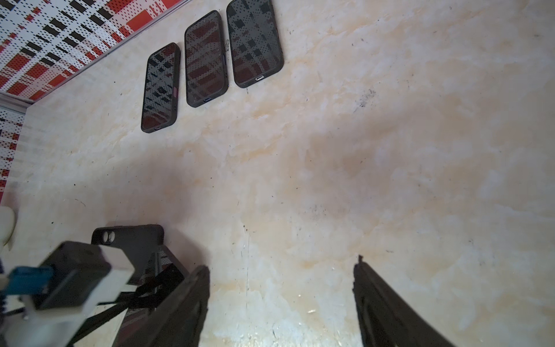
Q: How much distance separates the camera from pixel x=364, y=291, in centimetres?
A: ~8.4 cm.
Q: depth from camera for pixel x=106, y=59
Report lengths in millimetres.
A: ~460 mm.
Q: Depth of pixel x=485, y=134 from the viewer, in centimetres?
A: ~16.2 cm.
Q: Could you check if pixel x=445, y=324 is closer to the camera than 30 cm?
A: Yes.
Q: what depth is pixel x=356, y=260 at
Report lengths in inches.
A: ~7.0 in.
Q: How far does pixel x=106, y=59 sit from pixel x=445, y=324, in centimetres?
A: ~71.7 cm.
